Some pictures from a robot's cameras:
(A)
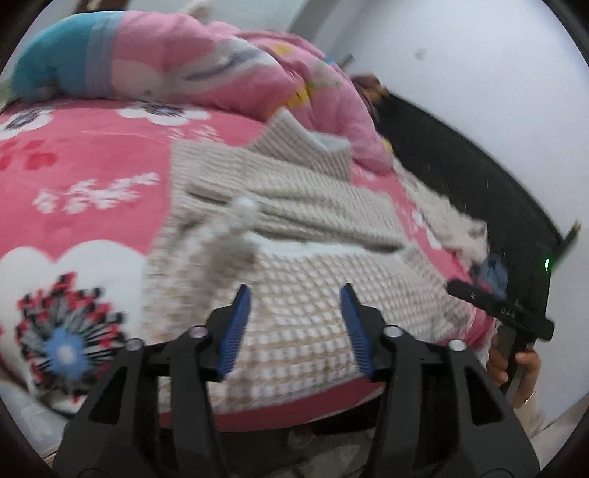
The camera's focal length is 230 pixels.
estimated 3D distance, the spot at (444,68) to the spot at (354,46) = 1365mm
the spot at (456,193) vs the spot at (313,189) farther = the spot at (456,193)
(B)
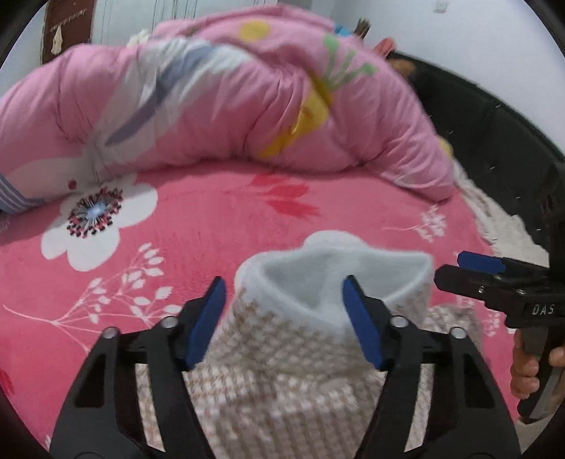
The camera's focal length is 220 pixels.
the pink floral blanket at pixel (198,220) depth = 299mm
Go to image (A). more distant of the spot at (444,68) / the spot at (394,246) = the spot at (444,68)
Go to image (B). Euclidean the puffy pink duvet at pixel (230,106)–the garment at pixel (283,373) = 352mm
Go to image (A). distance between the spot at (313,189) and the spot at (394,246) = 181mm
